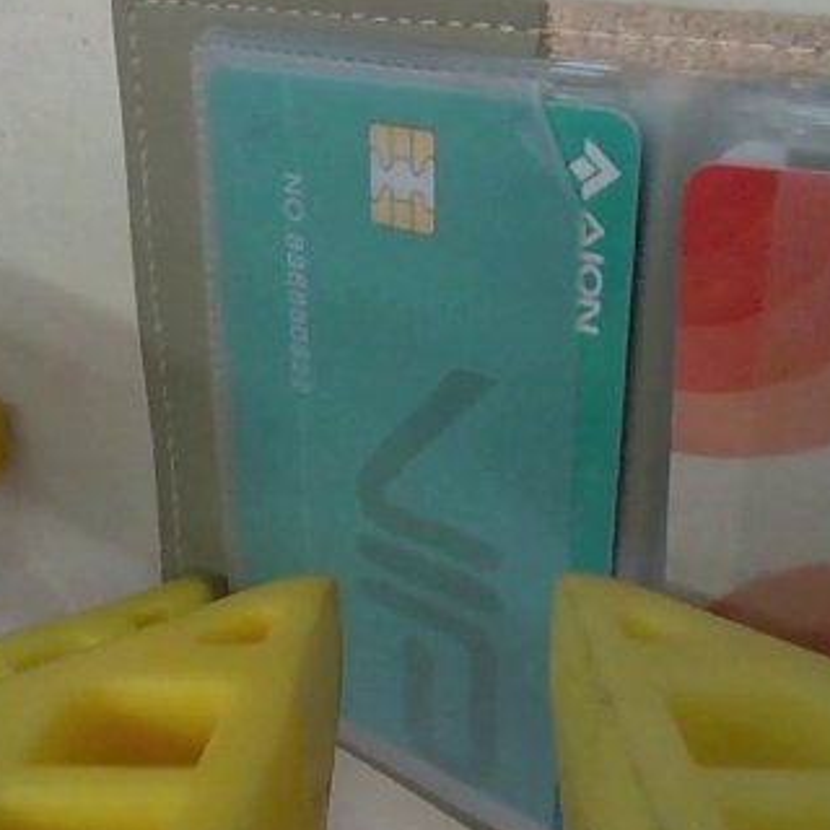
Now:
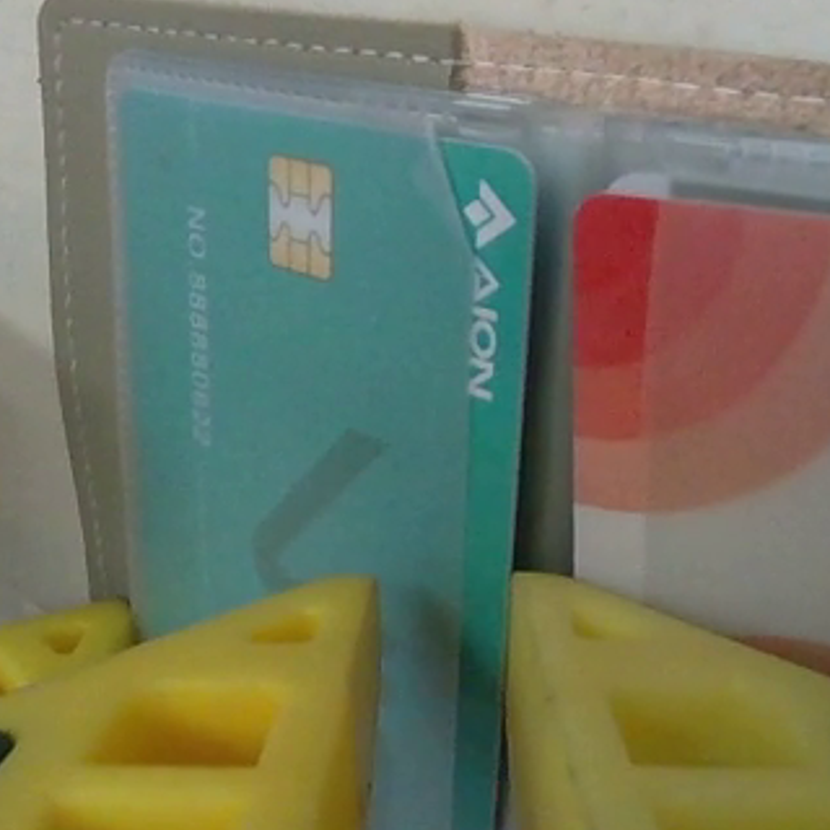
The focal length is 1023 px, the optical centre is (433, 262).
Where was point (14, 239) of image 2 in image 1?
[70, 203]
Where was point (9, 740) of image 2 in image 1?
on the gripper
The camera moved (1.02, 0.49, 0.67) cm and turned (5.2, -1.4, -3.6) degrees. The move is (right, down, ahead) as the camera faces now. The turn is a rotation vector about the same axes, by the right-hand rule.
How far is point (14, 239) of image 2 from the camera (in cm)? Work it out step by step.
Same point in image 1: (70, 203)
Lens distortion: small
Corrected for the turn = (70, 203) rotated by (-5.2, 1.4, 3.6) degrees = (100, 274)
Shift in x = 100 - 14 = 86 px
Pixels from centre = 100 - 433 = -333 px
Depth = (focal length * move right - pixels from centre * move ahead) / shift = (1023 * 1.02 - (-333) * 0.67) / 86 = (1043.46 - (-223.11)) / 86 = 1266.57 / 86 = 14.7 cm
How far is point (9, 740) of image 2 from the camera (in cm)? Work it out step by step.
Same point in image 1: it moves with the camera, so can't triangulate
Depth ~ 6.4 cm
